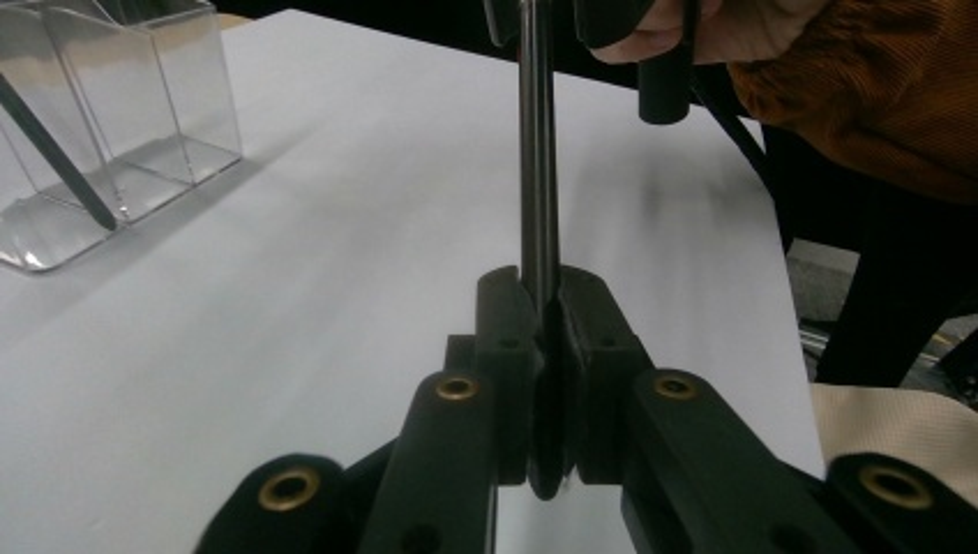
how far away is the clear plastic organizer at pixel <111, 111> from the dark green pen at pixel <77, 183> 3.4 cm
